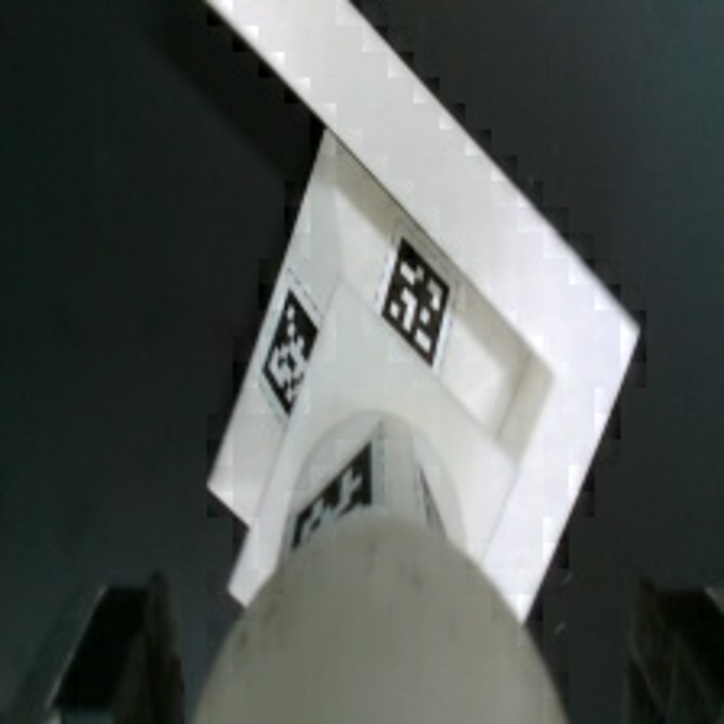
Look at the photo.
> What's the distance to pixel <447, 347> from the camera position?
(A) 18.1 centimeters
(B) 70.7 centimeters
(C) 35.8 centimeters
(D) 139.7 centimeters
(A)
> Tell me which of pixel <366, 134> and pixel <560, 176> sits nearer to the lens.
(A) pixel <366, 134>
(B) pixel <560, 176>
(A)
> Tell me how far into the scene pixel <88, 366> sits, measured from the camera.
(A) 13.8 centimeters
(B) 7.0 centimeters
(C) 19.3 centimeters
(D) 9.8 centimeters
(C)
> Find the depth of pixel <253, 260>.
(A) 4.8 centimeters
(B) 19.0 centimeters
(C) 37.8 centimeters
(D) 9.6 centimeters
(B)
